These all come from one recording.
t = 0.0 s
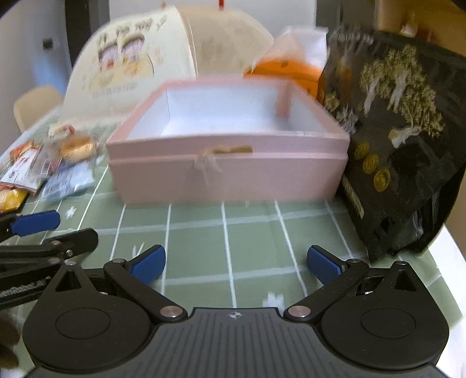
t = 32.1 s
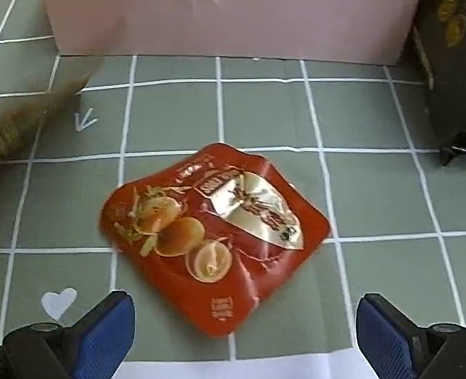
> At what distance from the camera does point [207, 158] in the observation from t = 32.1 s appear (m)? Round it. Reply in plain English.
Point [207, 158] in the observation from t = 32.1 s lies at roughly 0.23 meters from the camera.
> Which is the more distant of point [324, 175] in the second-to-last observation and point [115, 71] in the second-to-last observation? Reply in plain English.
In terms of distance to the camera, between point [324, 175] in the second-to-last observation and point [115, 71] in the second-to-last observation the larger belongs to point [115, 71] in the second-to-last observation.
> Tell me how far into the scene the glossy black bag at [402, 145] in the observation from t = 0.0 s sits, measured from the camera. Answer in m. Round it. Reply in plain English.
The z-distance from the camera to the glossy black bag at [402, 145] in the observation from t = 0.0 s is 0.11 meters.
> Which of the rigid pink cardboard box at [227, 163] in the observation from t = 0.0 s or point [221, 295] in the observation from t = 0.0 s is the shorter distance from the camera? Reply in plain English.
Measured from the camera, the closer of the rigid pink cardboard box at [227, 163] in the observation from t = 0.0 s and point [221, 295] in the observation from t = 0.0 s is point [221, 295] in the observation from t = 0.0 s.
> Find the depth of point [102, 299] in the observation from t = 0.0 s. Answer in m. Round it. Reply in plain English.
The z-distance from the camera to point [102, 299] in the observation from t = 0.0 s is 0.05 meters.
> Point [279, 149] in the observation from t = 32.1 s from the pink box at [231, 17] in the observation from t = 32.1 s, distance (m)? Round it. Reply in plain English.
From point [279, 149] in the observation from t = 32.1 s to the pink box at [231, 17] in the observation from t = 32.1 s it is 0.08 meters.
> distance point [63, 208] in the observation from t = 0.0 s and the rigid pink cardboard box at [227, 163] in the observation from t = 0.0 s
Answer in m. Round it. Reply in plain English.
From point [63, 208] in the observation from t = 0.0 s to the rigid pink cardboard box at [227, 163] in the observation from t = 0.0 s it is 0.19 meters.
